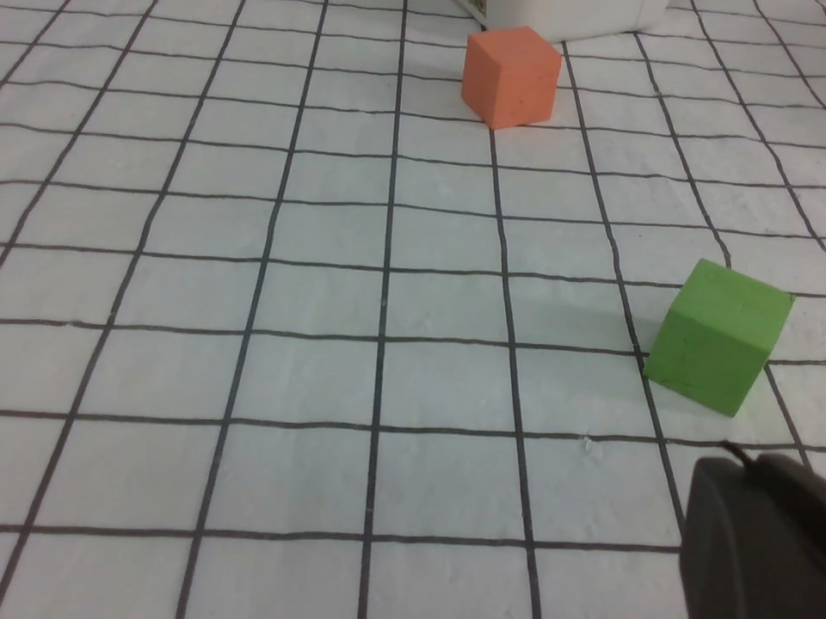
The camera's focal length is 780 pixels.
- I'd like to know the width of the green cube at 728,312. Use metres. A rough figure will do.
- Approximately 0.03 meters.
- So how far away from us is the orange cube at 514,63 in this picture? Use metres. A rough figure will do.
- Around 0.37 meters.
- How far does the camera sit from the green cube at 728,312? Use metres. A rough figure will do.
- I'd say 0.26 meters.
